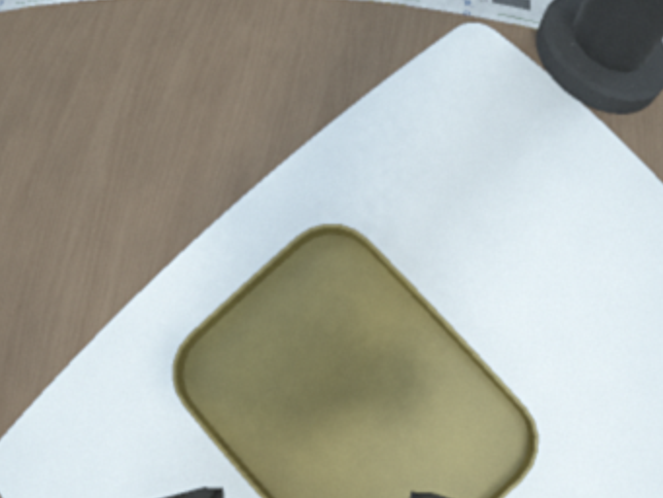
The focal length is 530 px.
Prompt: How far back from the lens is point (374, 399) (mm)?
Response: roughly 250 mm

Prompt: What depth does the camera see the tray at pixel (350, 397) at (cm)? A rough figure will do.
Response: roughly 25 cm

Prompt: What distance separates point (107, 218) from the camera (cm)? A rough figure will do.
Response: roughly 29 cm

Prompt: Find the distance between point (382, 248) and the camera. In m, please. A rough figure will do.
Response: roughly 0.28 m

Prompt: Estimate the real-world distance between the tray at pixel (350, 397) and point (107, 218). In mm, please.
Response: roughly 175 mm

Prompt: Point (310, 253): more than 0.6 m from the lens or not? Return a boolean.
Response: false

